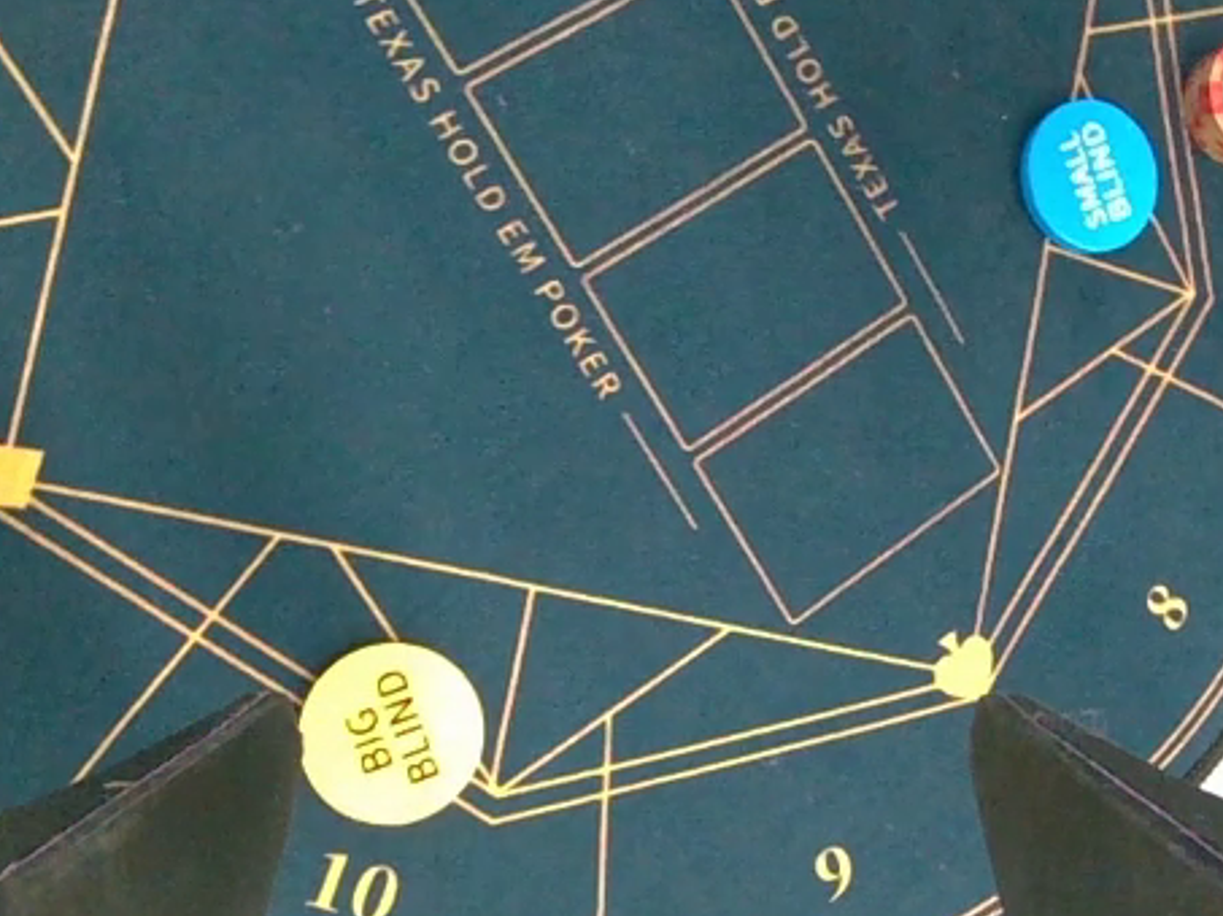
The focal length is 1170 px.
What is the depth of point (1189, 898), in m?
0.090
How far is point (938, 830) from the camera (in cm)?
37.6
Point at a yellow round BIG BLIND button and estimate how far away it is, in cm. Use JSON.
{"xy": [392, 709], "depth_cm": 32.3}
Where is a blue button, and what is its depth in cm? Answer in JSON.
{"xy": [1092, 168], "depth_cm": 38.3}
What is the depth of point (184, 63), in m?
0.311
